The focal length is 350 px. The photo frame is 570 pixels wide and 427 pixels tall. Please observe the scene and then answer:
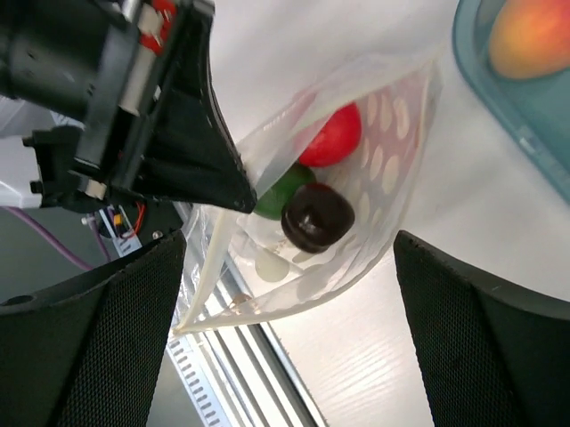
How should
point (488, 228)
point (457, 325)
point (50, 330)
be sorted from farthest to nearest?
1. point (488, 228)
2. point (457, 325)
3. point (50, 330)

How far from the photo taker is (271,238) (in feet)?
1.375

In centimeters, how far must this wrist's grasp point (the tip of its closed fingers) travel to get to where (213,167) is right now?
8.3

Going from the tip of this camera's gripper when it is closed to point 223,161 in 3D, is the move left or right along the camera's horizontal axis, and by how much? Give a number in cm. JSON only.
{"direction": "left", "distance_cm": 3.8}

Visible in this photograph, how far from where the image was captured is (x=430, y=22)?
368mm

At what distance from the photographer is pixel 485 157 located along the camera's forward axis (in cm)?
34.0

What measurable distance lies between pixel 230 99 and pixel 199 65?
30.0 centimetres

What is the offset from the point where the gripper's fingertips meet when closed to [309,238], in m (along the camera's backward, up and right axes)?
(-0.177, -0.014, 0.021)

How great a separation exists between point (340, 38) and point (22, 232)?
614mm

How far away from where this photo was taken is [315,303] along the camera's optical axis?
395 mm

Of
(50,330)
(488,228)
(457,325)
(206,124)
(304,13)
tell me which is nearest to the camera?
(50,330)

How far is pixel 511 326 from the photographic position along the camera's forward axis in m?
0.070

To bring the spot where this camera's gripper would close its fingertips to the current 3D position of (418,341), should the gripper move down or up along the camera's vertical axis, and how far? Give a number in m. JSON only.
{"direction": "down", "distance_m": 0.032}

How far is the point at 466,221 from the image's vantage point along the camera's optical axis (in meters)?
0.345

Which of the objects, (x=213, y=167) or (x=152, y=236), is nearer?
(x=213, y=167)

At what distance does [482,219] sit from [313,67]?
25.5 cm

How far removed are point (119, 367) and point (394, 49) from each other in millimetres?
396

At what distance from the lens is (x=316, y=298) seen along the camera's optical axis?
39.3 centimetres

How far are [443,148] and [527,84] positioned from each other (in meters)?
0.094

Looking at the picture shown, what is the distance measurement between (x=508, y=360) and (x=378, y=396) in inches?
13.92

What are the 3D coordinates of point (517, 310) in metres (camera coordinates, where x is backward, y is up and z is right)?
(-0.070, -0.022, 0.048)

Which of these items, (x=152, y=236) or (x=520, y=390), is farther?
(x=152, y=236)

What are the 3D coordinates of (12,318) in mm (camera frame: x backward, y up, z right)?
(-61, -20, -50)

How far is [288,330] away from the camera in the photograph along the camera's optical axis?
1.356 ft

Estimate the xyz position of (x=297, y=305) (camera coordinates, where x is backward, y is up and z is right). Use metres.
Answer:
(-0.398, -0.115, 0.011)

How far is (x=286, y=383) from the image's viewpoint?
1.345ft

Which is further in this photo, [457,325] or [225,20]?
[225,20]
